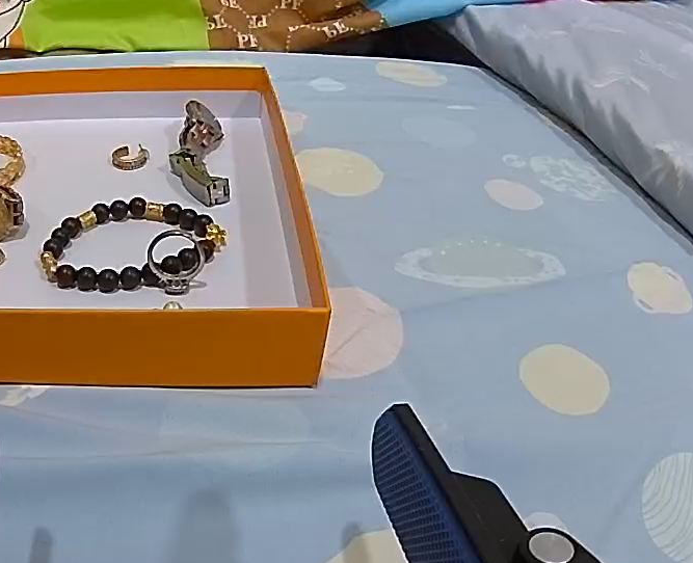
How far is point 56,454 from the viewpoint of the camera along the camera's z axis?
0.164 m

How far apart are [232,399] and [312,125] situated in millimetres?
207

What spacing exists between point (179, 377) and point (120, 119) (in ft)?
0.655

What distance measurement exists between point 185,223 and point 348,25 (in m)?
0.294

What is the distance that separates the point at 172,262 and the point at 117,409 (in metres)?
0.069

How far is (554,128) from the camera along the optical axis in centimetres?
40.0

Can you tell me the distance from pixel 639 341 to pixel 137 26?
411 millimetres

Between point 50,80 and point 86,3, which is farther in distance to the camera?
point 86,3

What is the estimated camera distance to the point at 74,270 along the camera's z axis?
0.721ft

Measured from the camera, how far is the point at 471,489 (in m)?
0.093

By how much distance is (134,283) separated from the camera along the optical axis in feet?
0.735

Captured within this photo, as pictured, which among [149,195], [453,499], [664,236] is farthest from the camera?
[664,236]

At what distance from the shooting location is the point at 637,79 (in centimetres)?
39.7

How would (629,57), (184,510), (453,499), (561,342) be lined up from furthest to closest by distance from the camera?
1. (629,57)
2. (561,342)
3. (184,510)
4. (453,499)

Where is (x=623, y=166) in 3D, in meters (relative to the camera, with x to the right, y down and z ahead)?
(0.169, -0.065, 0.356)

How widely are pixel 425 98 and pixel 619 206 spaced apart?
151 millimetres

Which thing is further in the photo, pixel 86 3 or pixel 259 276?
pixel 86 3

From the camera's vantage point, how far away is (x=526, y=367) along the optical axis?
221mm

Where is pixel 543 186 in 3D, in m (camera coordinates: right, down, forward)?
(0.107, -0.049, 0.331)

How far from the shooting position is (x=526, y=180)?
0.335m

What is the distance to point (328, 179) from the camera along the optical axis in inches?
12.11

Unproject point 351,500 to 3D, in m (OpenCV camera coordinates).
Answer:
(0.003, 0.060, 0.170)

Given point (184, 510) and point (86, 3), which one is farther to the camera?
point (86, 3)
